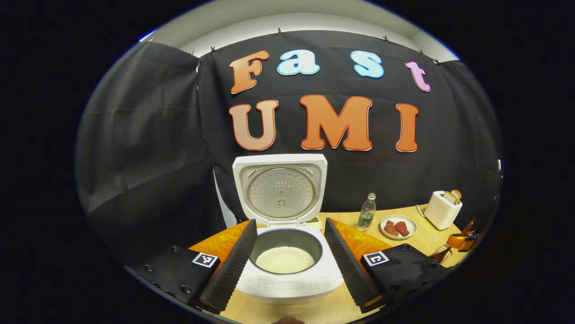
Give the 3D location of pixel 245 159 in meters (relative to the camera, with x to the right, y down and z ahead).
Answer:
(-0.103, -0.014, 0.346)

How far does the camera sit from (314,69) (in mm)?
579

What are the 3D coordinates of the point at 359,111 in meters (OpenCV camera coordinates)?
(0.344, -0.283, 0.575)

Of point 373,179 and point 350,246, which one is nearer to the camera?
point 350,246

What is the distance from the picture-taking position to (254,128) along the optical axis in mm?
778

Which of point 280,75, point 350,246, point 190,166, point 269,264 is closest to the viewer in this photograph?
point 350,246

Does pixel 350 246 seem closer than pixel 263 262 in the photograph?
Yes

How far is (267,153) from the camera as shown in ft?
2.620

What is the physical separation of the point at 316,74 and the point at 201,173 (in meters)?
0.949

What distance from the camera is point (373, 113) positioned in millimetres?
559

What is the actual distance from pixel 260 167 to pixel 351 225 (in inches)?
22.03

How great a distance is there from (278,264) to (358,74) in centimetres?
95.8

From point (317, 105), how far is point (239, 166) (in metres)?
0.511

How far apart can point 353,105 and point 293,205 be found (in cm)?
56.6

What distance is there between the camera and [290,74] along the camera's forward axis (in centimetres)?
62.2

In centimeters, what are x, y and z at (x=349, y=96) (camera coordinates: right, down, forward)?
(29.8, -37.0, 57.0)

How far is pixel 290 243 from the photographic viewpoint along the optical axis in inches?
16.73

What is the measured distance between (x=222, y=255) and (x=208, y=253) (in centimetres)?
1.2

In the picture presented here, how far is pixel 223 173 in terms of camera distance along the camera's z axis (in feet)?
3.182

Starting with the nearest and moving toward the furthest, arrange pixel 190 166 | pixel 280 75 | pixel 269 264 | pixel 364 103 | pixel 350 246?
pixel 350 246 < pixel 269 264 < pixel 364 103 < pixel 280 75 < pixel 190 166

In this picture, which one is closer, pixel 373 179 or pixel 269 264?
pixel 269 264

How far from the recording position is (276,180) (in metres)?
0.371

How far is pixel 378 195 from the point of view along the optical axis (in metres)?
0.667
